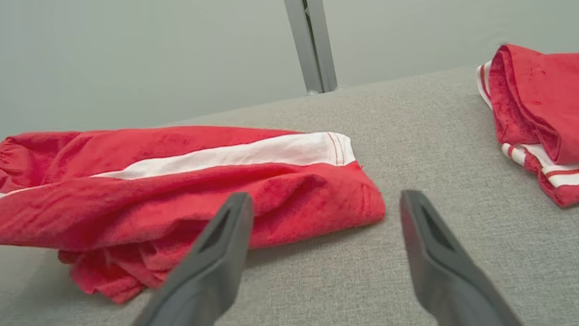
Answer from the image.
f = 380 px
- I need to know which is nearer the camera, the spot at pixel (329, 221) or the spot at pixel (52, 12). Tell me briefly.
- The spot at pixel (329, 221) is nearer the lens.
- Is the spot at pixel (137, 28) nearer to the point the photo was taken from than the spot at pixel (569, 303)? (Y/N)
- N
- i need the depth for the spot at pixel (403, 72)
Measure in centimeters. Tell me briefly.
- Looks like 81.4 cm.
